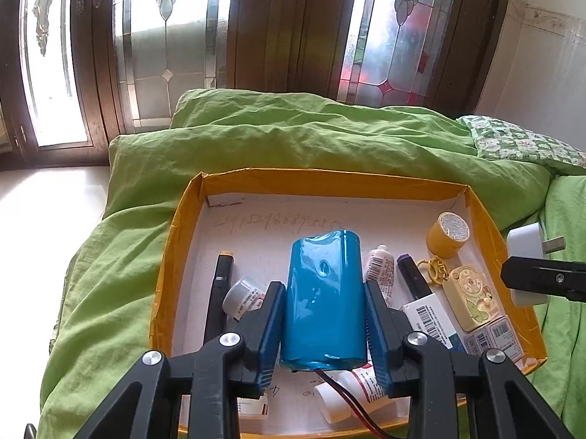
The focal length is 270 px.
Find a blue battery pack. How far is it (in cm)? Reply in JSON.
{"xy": [322, 299], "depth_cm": 10.5}
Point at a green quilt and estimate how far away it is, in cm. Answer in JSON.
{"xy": [292, 130], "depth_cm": 30.0}
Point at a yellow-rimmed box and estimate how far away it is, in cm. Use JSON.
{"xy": [170, 239], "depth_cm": 18.4}
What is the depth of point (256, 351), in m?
0.074
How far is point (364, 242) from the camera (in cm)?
26.1
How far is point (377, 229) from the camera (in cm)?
27.3
